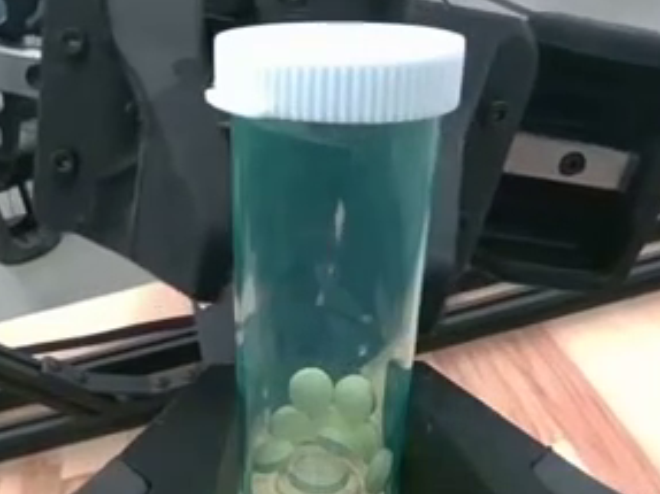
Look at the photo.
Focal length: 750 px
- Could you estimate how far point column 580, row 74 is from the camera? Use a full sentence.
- Point column 580, row 74 appears at a camera distance of 0.186 meters.
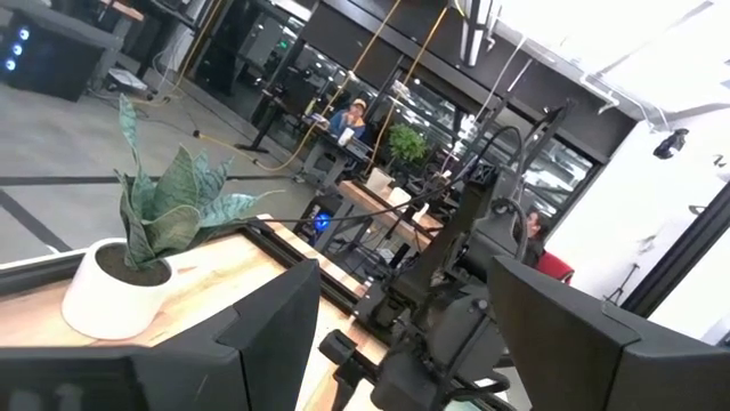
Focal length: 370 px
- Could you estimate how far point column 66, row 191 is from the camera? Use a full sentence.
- Point column 66, row 191 appears at a camera distance of 1.978 meters.
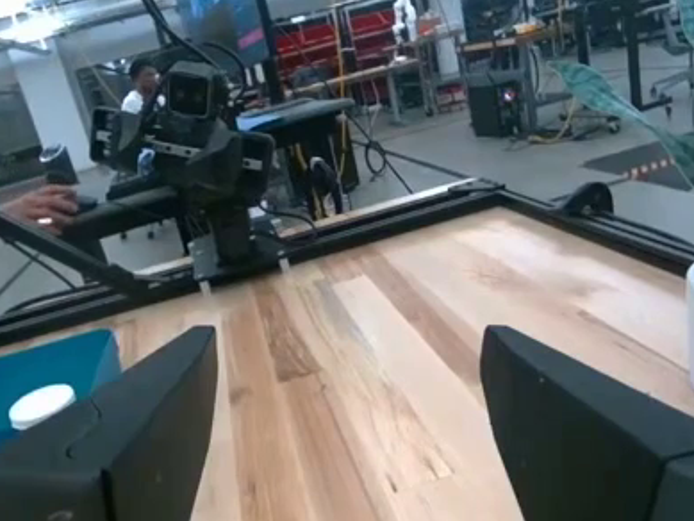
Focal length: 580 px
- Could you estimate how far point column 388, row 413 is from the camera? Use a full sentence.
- Point column 388, row 413 appears at a camera distance of 0.385 meters.
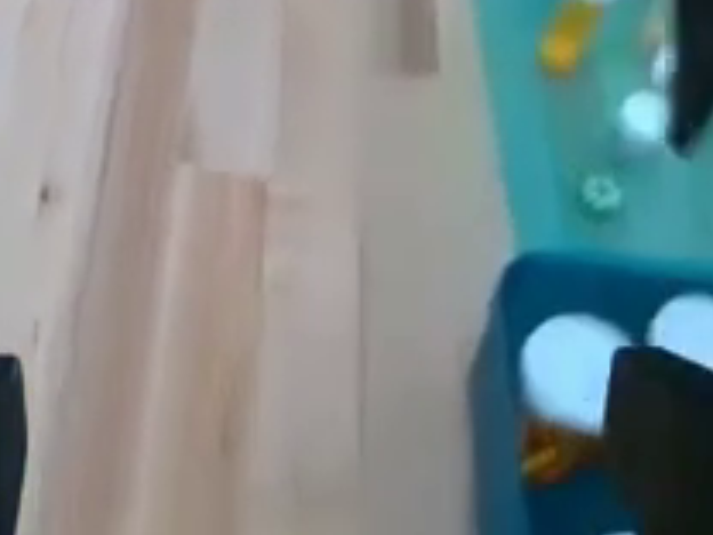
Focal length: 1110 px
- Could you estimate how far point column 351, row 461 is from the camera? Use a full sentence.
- Point column 351, row 461 appears at a camera distance of 0.467 meters.
